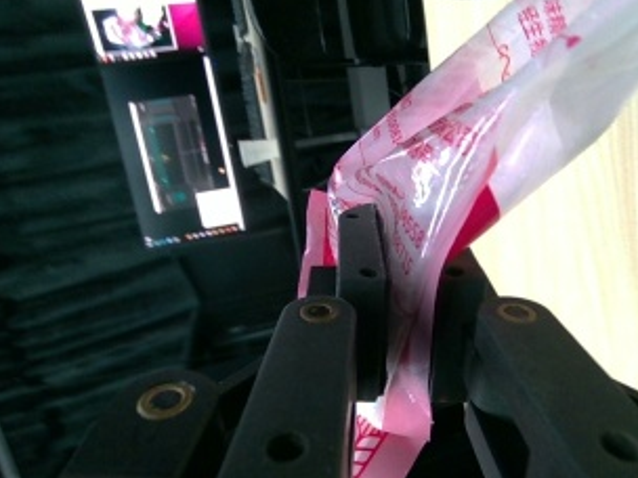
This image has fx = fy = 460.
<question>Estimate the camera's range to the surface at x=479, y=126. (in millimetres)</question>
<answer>About 81mm</answer>
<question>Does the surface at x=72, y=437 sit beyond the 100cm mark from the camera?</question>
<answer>Yes</answer>
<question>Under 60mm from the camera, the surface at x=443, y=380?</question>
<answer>No</answer>
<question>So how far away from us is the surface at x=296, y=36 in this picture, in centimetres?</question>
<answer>About 121.4cm</answer>
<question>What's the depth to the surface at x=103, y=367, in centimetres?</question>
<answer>About 231.6cm</answer>
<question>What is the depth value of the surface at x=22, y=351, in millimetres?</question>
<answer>About 2276mm</answer>
